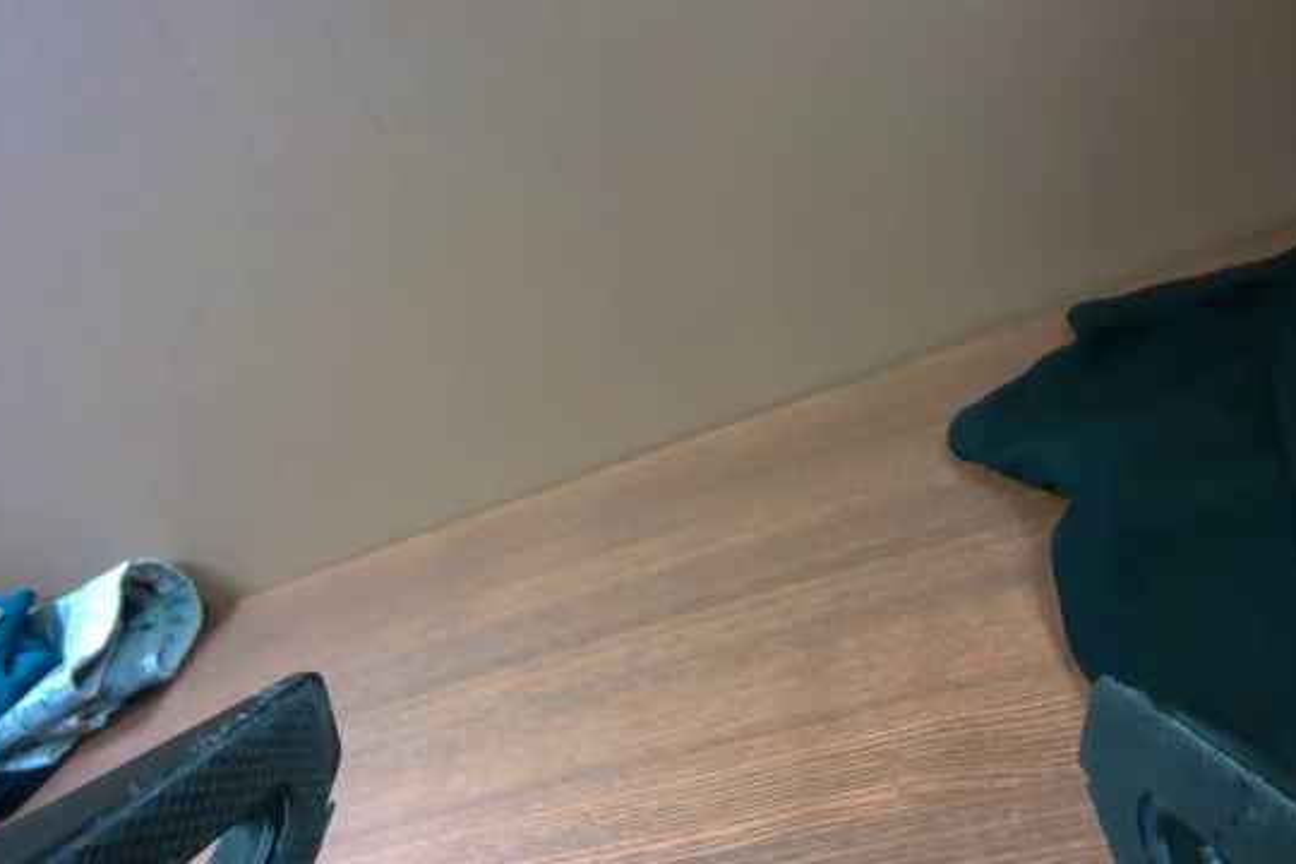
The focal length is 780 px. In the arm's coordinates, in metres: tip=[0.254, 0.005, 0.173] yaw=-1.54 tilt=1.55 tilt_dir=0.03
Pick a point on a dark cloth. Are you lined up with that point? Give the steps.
Dark cloth: at (1266, 397)
Spot straight below the gripper: below the picture
Gap right in the picture ≈ 0.218 m
Gap up in the picture ≈ 0.282 m
Picture right, in the arm's axes = (cos(yaw), sin(yaw)) = (cos(-1.54), sin(-1.54)) = (0.031, -1.000)
Picture up, in the arm's axes = (-sin(yaw), cos(yaw)) = (1.000, 0.031)
Move = gap right × picture right + gap up × picture up = 0.218 × (0.031, -1.000) + 0.282 × (1.000, 0.031) = (0.289, -0.209) m
Target = tip + move = (0.254, 0.005) + (0.289, -0.209) = (0.543, -0.204) m
Length of the move = √(0.289² + (-0.209)²) = 0.357 m
Lined up (within 0.02 m)? 0.357 ≥ 0.02, so no
